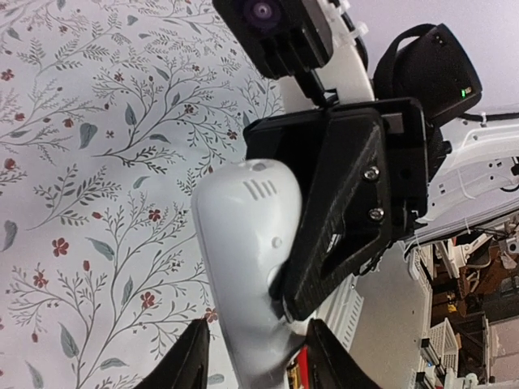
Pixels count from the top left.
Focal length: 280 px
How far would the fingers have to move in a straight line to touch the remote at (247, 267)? approx. 3.6 centimeters
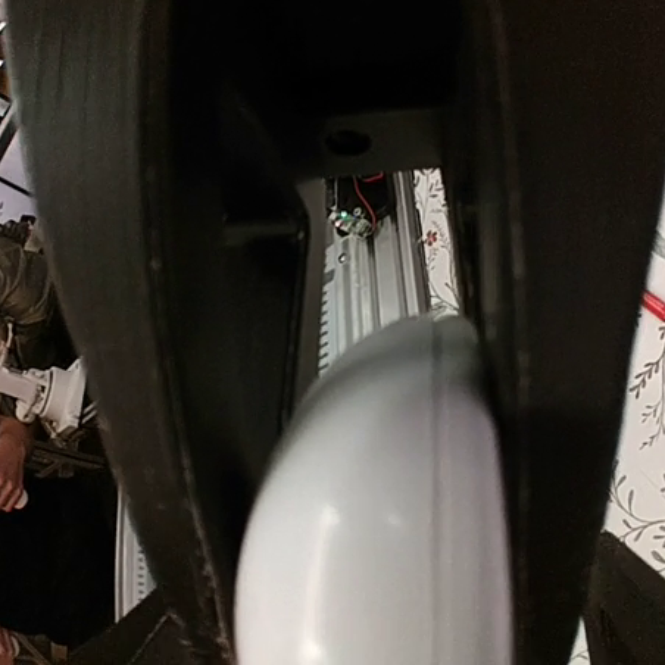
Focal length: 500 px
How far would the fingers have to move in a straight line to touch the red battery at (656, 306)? approx. 25.1 centimeters
